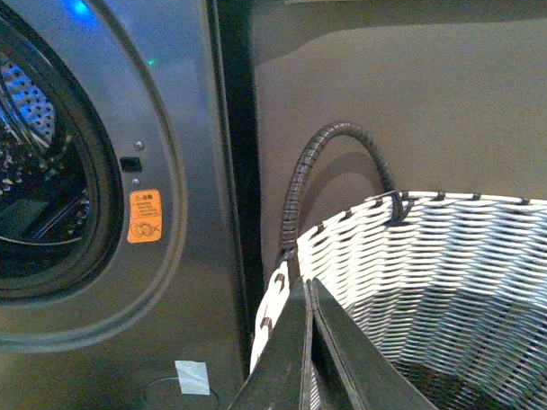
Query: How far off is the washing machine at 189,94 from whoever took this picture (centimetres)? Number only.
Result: 29.3
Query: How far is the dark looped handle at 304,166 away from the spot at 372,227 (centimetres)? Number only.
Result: 11.7
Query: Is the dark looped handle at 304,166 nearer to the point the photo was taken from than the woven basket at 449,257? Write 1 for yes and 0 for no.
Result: 1
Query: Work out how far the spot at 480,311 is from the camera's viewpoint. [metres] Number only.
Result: 0.399
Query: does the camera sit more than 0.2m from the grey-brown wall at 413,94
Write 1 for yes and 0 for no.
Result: 1
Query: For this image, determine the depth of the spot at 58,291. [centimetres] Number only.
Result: 42.7
